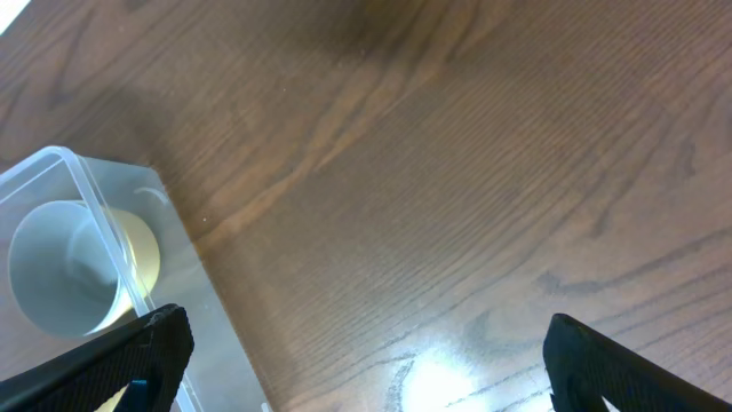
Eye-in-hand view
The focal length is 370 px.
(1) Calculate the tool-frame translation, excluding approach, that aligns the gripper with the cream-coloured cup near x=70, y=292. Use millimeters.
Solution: Left: 283 mm / down: 153 mm
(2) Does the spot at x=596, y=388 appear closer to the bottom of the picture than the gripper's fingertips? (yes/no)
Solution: Yes
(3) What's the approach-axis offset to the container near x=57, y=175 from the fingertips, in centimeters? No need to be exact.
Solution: 21 cm
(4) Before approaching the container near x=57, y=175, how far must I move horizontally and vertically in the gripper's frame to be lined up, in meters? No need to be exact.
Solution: Left: 0.25 m / down: 0.03 m
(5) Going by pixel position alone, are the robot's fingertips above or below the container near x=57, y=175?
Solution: Below
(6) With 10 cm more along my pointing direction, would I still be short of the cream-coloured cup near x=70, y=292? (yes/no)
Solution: Yes
